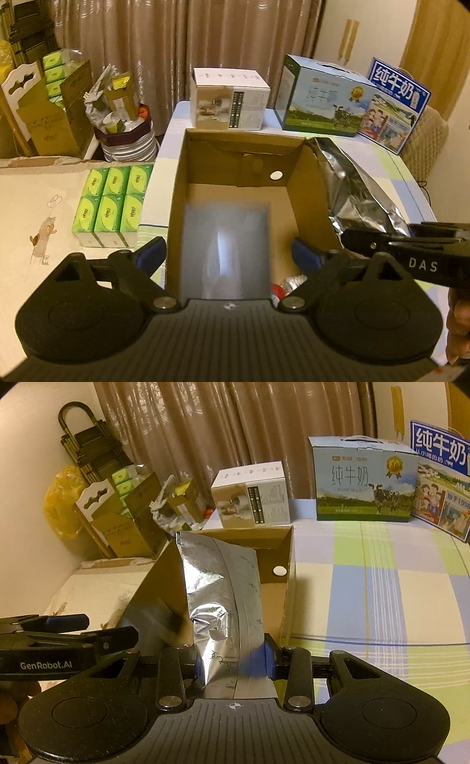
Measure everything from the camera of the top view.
- Guess how far the open cardboard box @ [309, 188] is from the lens.
A) 501 mm
B) 358 mm
- B) 358 mm
- is the white carton @ [229, 100] more distant from the lens than the bag @ [359, 188]
A) No
B) Yes
- B) Yes
- Farther one, the full bin @ [123, 130] or the point at [250, 163]?
A) the full bin @ [123, 130]
B) the point at [250, 163]
- A) the full bin @ [123, 130]
- How far back from the lens is the point at [94, 169]?
A) 2972 mm
B) 324 mm
C) 1419 mm
D) 678 mm
- D) 678 mm
- Check which of the point at [217, 31] and the point at [381, 32] is farther from the camera.
A) the point at [381, 32]
B) the point at [217, 31]
- B) the point at [217, 31]
- How far back from the lens is the point at [152, 43]?
A) 1157 mm
B) 726 mm
- A) 1157 mm
- The point at [179, 122] — depth?
A) 575 mm
B) 308 mm
- A) 575 mm
- What's the straight distance from the white carton @ [229, 100] over to the bag @ [359, 188]?
A) 1088 mm
B) 672 mm
C) 416 mm
D) 257 mm
- C) 416 mm
